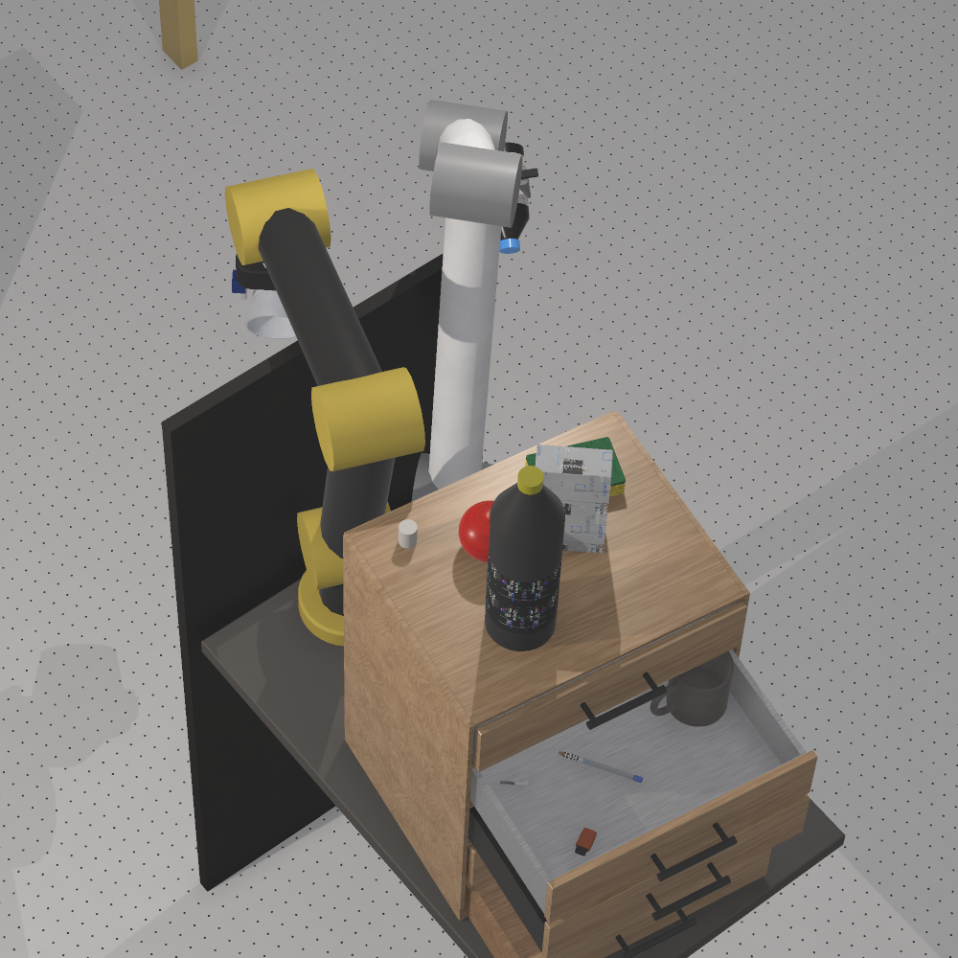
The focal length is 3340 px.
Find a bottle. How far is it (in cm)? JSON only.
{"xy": [524, 563], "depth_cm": 393.1}
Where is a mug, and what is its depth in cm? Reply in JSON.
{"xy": [698, 693], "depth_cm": 419.5}
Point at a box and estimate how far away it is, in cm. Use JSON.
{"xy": [579, 491], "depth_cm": 407.0}
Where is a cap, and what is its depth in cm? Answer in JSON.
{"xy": [407, 534], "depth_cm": 414.6}
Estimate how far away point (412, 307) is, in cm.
446.7
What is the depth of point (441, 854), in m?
4.380
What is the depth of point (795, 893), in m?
5.334
